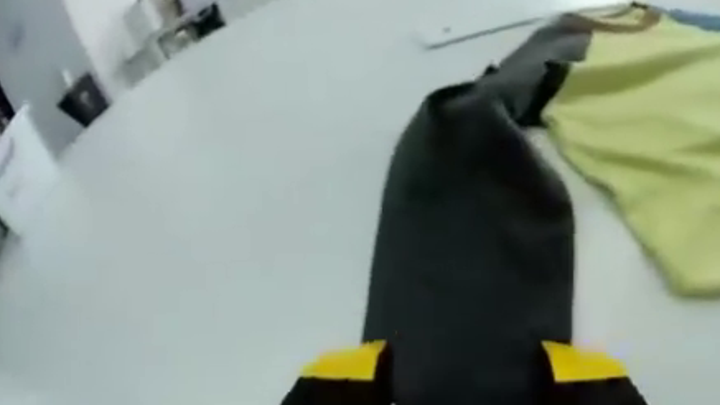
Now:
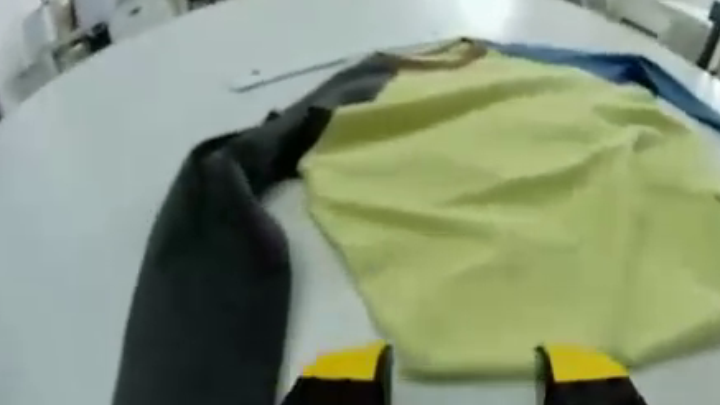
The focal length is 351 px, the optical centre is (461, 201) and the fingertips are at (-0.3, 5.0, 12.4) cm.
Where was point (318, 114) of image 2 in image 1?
[555, 68]
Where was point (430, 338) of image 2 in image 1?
[689, 264]
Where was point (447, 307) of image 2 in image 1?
[698, 238]
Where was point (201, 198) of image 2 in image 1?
[447, 143]
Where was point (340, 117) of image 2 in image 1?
[574, 72]
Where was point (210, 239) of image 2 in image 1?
[465, 181]
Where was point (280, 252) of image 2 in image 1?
[557, 190]
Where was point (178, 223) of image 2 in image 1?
[424, 167]
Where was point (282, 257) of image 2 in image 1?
[559, 195]
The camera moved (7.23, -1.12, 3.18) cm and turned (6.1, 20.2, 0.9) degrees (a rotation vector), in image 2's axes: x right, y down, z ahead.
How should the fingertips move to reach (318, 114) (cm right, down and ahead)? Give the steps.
Same point in image 1: (555, 68)
Lens distortion: too large to triangulate
Estimated depth ≈ 20.5 cm
Right of the camera ≈ -9.1 cm
Down from the camera ≈ -5.5 cm
From the fingertips = (right, down, depth) − fingertips = (-9.1, -5.5, 20.5) − (-0.3, 5.0, 12.4) = (-8.8, -10.5, 8.1) cm
Between the fingers? no
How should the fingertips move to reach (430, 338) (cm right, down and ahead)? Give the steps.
Same point in image 1: (689, 264)
Lens distortion: too large to triangulate
Estimated depth ≈ 14.2 cm
Right of the camera ≈ -1.3 cm
Down from the camera ≈ 5.9 cm
From the fingertips = (right, down, depth) − fingertips = (-1.3, 5.9, 14.2) − (-0.3, 5.0, 12.4) = (-1.0, 0.9, 1.8) cm
Between the fingers? no
